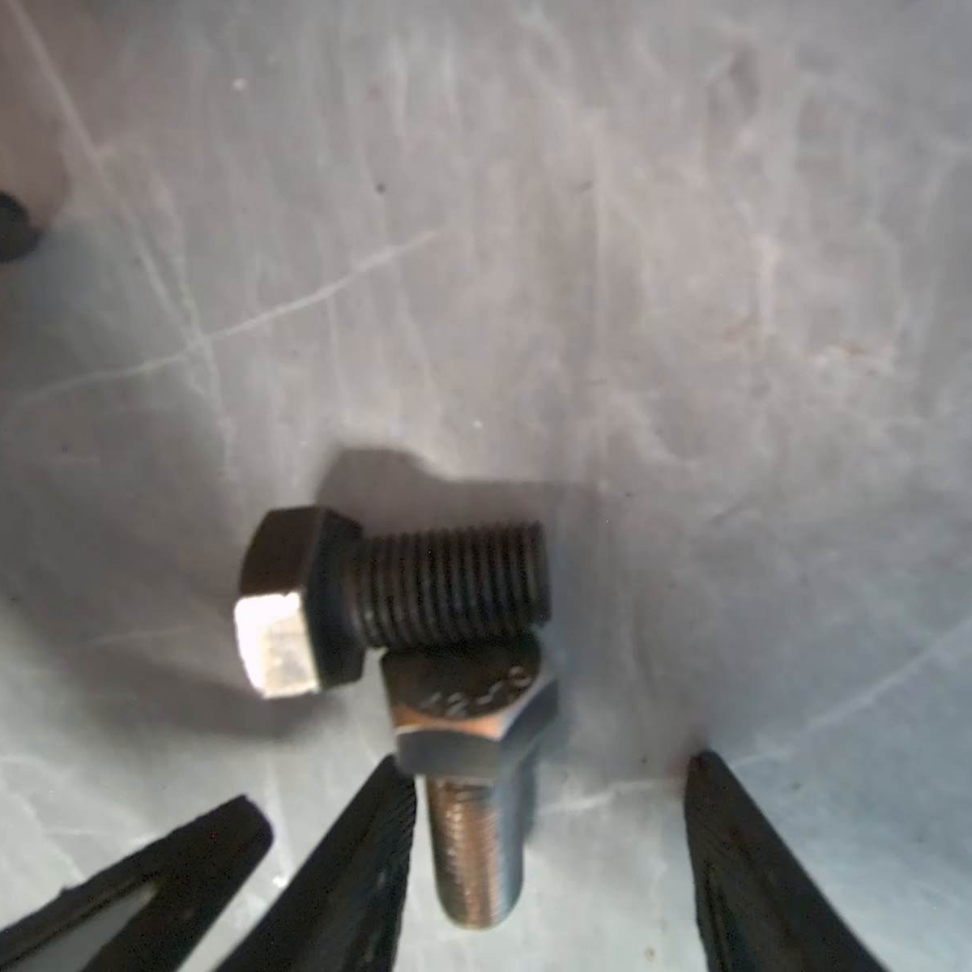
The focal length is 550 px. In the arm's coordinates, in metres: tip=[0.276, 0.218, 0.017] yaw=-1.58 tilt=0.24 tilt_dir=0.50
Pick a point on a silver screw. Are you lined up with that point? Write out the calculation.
Silver screw: pixel (475, 758)
Where the gripper would land: (546, 761)
Error right in the picture ≈ -0.006 m
Error up in the picture ≈ 0.020 m
Picture right, in the arm's axes = (cos(yaw), sin(yaw)) = (cos(-1.58), sin(-1.58)) = (-0.009, -1.000)
Picture up, in the arm's axes = (-sin(yaw), cos(yaw)) = (1.000, -0.009)
Move = error right × picture right + error up × picture up = -0.006 × (-0.009, -1.000) + 0.020 × (1.000, -0.009) = (0.020, 0.006) m
New position = tip + move = (0.276, 0.218) + (0.020, 0.006) = (0.296, 0.224) m
Length of the move = √(0.020² + 0.006²) = 0.021 m
Lined up (within 0.02 m)? 0.021 ≥ 0.02, so no
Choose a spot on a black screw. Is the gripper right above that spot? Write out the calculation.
Black screw: pixel (395, 590)
Where the gripper would land: (546, 761)
Error right in the picture ≈ -0.018 m
Error up in the picture ≈ 0.039 m
Picture right, in the arm's axes = (cos(yaw), sin(yaw)) = (cos(-1.58), sin(-1.58)) = (-0.009, -1.000)
Picture up, in the arm's axes = (-sin(yaw), cos(yaw)) = (1.000, -0.009)
Move = error right × picture right + error up × picture up = -0.018 × (-0.009, -1.000) + 0.039 × (1.000, -0.009) = (0.039, 0.018) m
New position = tip + move = (0.276, 0.218) + (0.039, 0.018) = (0.315, 0.236) m
Length of the move = √(0.039² + 0.018²) = 0.043 m
Lined up (within 0.02 m)? 0.043 ≥ 0.02, so no
